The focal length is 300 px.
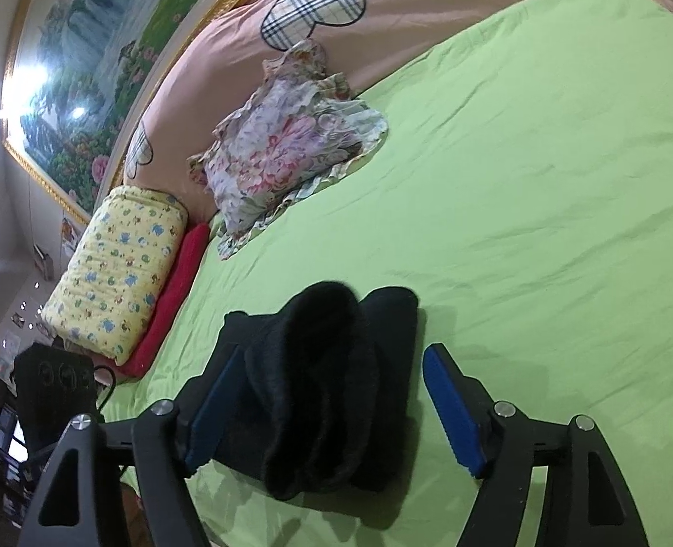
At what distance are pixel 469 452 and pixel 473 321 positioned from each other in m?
0.118

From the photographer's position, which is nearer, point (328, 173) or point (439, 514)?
point (439, 514)

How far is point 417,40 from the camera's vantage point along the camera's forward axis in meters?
0.413

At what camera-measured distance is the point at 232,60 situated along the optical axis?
1.553 ft

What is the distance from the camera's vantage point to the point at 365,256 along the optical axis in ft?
1.046

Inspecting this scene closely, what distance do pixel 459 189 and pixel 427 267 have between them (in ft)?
0.286

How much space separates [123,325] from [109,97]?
2.758 ft

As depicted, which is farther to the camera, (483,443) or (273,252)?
(273,252)

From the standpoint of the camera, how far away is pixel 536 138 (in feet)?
0.700

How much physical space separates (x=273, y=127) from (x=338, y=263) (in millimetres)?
313

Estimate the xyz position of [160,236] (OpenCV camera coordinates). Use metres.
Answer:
(-0.489, -0.101, 0.740)

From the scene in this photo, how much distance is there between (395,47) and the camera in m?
0.431

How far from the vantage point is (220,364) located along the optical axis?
97mm

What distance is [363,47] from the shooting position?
0.442 metres

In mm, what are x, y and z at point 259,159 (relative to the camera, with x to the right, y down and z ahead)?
(-146, -215, 531)

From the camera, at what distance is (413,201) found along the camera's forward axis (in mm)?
304

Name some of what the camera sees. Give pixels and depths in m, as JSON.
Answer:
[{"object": "cushion", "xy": [119, 263], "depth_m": 0.662}, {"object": "pillow", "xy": [282, 149], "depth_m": 0.505}]

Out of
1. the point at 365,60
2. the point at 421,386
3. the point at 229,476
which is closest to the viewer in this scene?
the point at 421,386
